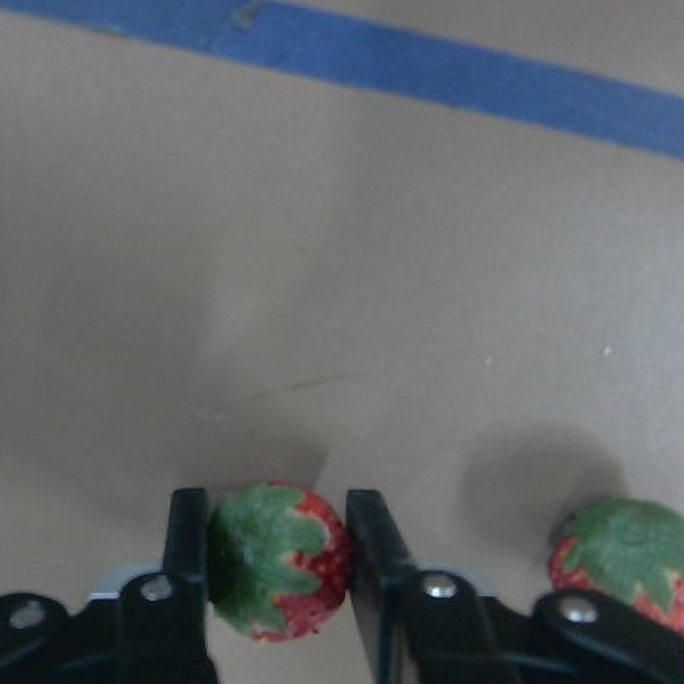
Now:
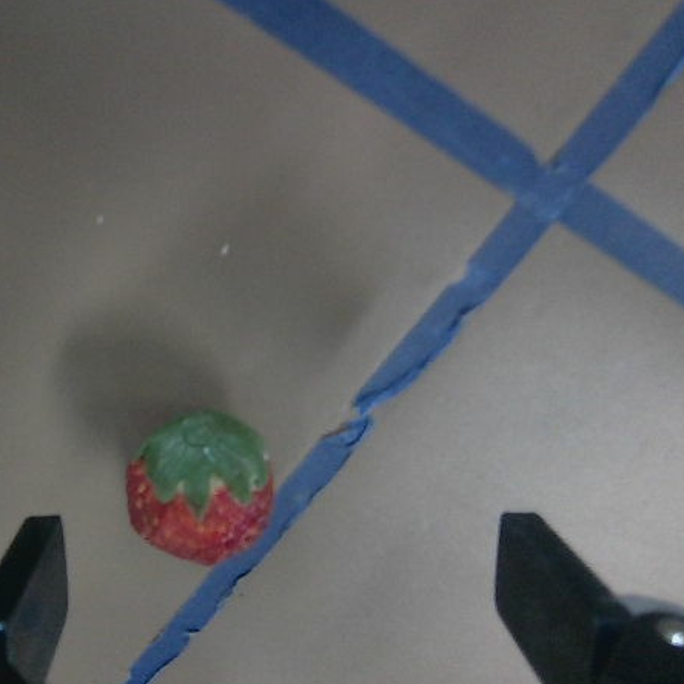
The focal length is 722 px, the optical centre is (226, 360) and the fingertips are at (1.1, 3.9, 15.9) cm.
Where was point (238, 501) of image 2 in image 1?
out of view
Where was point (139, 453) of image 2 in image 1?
[575, 561]
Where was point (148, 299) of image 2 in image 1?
[540, 415]
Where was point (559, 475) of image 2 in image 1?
out of view
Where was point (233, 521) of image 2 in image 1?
out of view
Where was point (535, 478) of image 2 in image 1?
out of view
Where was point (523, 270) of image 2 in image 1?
out of view
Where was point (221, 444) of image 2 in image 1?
[659, 536]
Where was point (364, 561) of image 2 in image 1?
out of view
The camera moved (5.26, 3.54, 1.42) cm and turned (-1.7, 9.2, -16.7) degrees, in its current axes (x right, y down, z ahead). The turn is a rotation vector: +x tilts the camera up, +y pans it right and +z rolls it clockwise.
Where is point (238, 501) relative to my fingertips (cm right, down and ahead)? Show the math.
Match in image 1: out of view, so can't triangulate
Depth ≈ 14.6 cm
Right of the camera = (x − centre x) × depth / focal length = (238 − 226) × 14.6 / 722 = 0.2 cm
Down from the camera = (y − centre y) × depth / focal length = (501 − 360) × 14.6 / 722 = 2.9 cm
Offset = (right, down, depth) − fingertips = (0.2, 2.9, 14.6) − (1.1, 3.9, 15.9) = (-0.9, -1.0, -1.3) cm
Between the fingers? maybe
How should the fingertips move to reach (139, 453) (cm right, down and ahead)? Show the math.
Match in image 1: (575, 561)
Lens distortion: small
Without the rotation = (575, 561) rotated by (1.7, -9.2, 16.7) degrees = (377, 598)
Parallax in x = 377 − 139 = 238 px
Pixels from centre = 377 − 226 = 151 px
Depth = (focal length × move right − pixels from centre × move ahead) / parallax = (722 × 5.26 − 151 × 1.42) / 238 = (3797.72 − 214.42) / 238 = 3583.3 / 238 = 15.1 cm
Right of the camera = (x − centre x) × depth / focal length = (139 − 226) × 15.1 / 722 = -1.8 cm
Down from the camera = (y − centre y) × depth / focal length = (453 − 360) × 15.1 / 722 = 1.9 cm
Offset = (right, down, depth) − fingertips = (-1.8, 1.9, 15.1) − (1.1, 3.9, 15.9) = (-2.9, -2.0, -0.8) cm
Between the fingers? no
